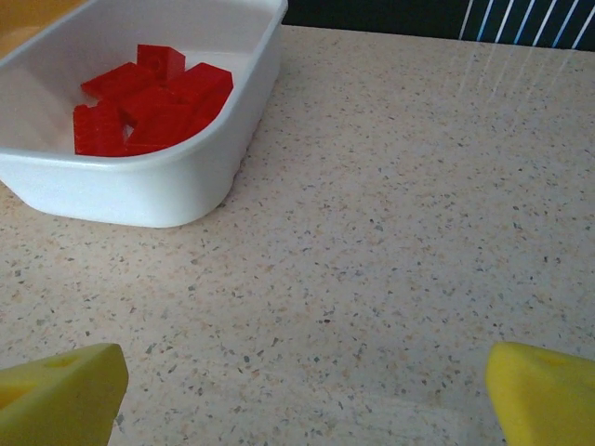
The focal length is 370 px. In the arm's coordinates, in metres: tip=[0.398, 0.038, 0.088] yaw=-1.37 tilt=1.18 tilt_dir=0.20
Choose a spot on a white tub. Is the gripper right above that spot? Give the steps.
White tub: at (172, 186)
Spot straight below the gripper: (303, 432)
Error right in the image ≈ -0.067 m
Error up in the image ≈ 0.103 m
Image right, in the arm's axes = (cos(yaw), sin(yaw)) = (cos(-1.37), sin(-1.37)) = (0.199, -0.980)
Image up, in the arm's axes = (-sin(yaw), cos(yaw)) = (0.980, 0.199)
Move = error right × image right + error up × image up = -0.067 × (0.199, -0.980) + 0.103 × (0.980, 0.199) = (0.088, 0.086) m
Target = tip + move = (0.398, 0.038) + (0.088, 0.086) = (0.486, 0.124) m
Distance to move = √(0.088² + 0.086²) = 0.123 m
Lined up (within 0.02 m)? 0.123 ≥ 0.02, so no
